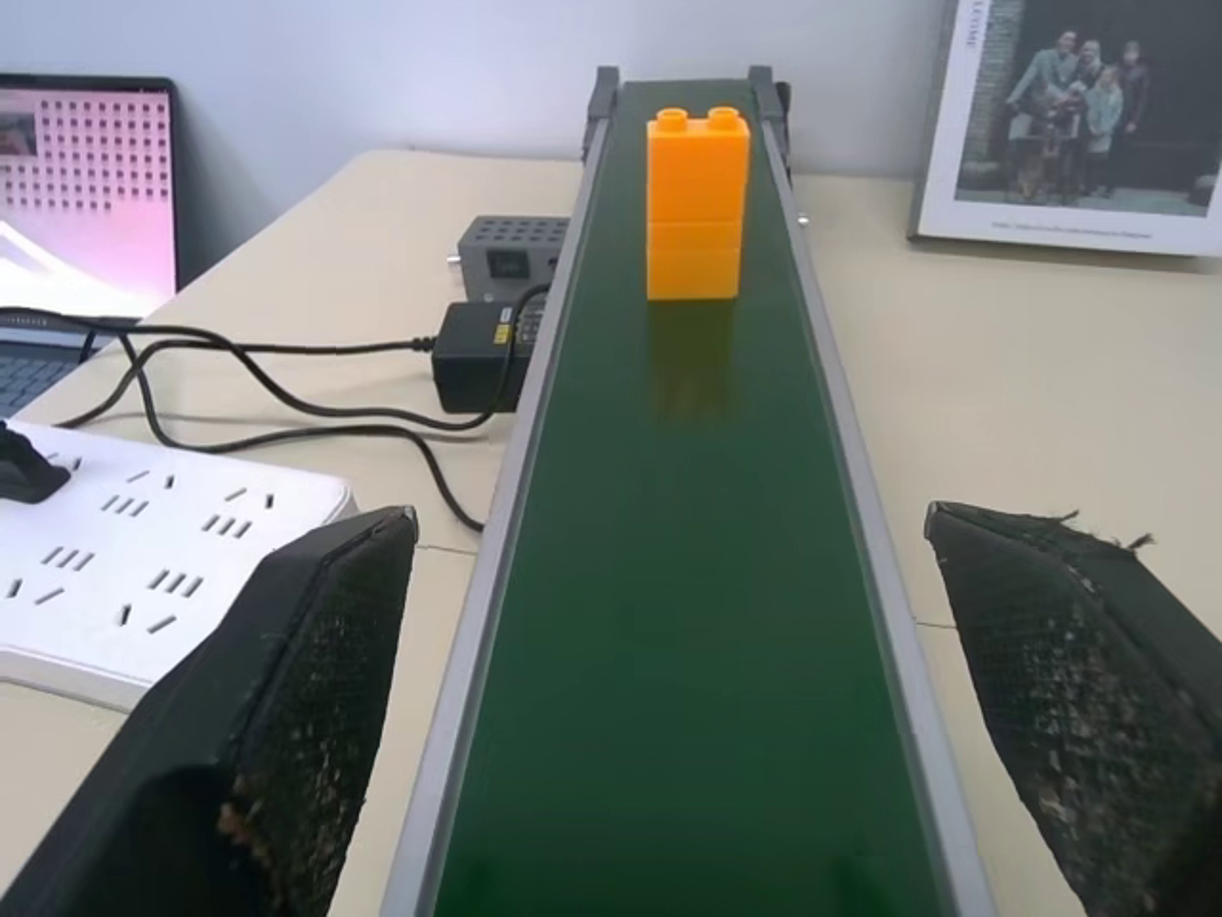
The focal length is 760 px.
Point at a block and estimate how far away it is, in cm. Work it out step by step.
Position in the image: (697, 201)
Edge pixels: (698, 119), (698, 220)
Span in the image = 220 - 119 = 101 px
Actual span ~ 3.1 cm
Distance = focal length * actual span / span in the image = 760 * 3.1 / 101 = 23.3 cm
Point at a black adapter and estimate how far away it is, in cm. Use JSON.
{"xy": [487, 352], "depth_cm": 32.7}
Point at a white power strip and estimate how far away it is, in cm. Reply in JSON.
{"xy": [134, 562], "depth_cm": 24.4}
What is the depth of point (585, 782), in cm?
13.6
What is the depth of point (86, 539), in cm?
25.4
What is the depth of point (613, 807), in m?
0.133
